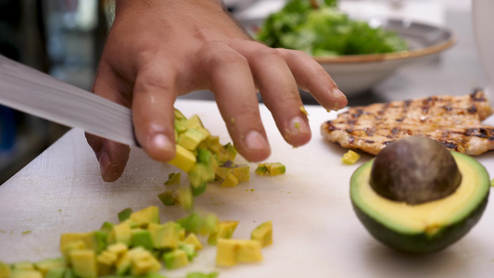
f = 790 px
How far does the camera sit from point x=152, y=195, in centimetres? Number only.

53

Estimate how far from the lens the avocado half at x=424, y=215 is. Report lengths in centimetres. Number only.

41

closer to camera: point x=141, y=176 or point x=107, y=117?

point x=107, y=117

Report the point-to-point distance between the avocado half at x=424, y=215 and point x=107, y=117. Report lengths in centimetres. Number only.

19

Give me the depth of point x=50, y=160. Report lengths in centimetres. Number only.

58

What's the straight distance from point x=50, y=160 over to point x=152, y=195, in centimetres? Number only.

10

